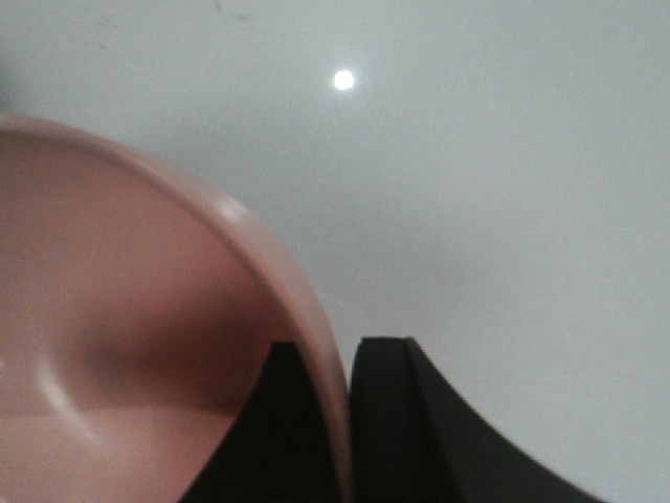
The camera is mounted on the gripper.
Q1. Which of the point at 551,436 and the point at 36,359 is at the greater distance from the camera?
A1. the point at 551,436

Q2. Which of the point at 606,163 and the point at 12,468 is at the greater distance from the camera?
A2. the point at 606,163

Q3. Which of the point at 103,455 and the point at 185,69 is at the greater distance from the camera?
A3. the point at 185,69

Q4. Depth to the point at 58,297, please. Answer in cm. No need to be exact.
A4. 15 centimetres

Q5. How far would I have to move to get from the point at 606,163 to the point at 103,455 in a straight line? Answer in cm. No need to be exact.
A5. 26 centimetres

